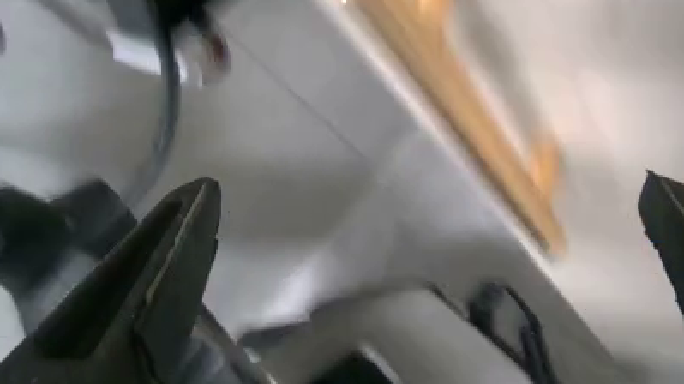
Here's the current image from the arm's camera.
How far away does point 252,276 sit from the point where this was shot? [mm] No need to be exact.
963 mm
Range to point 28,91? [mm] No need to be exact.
631 mm
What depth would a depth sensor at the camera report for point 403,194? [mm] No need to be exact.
952 mm
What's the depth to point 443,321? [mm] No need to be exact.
568 mm
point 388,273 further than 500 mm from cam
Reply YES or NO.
YES
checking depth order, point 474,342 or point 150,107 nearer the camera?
Point 474,342
